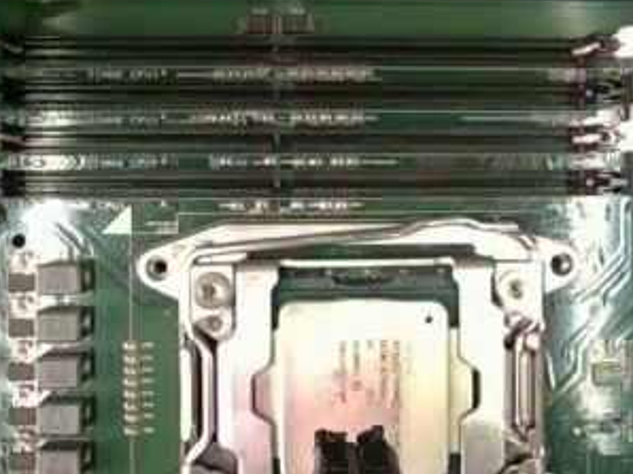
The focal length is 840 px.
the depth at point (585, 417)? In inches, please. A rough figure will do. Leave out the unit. 8
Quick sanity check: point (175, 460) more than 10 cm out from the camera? yes
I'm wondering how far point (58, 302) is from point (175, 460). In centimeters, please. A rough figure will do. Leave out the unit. 5
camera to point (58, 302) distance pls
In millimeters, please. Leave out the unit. 197
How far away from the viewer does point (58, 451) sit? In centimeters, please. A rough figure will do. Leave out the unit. 19
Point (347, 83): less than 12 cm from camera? no
